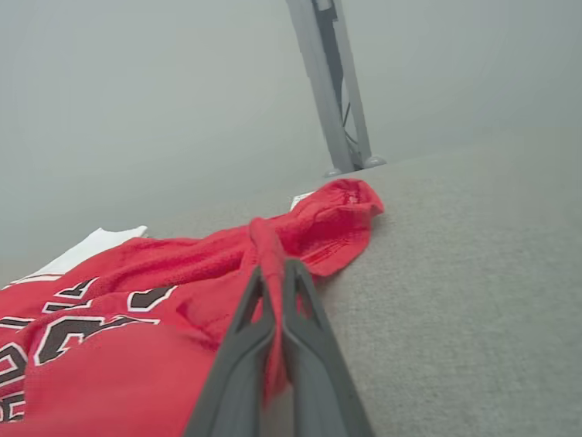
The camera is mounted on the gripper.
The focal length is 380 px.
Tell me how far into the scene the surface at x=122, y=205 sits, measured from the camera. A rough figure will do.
The depth is 0.75 m.
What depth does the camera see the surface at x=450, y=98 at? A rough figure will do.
Looks like 0.61 m.
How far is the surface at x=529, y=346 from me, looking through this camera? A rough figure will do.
It's roughly 0.17 m from the lens.
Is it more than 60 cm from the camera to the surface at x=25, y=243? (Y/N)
Y
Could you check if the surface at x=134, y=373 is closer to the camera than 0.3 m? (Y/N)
Y
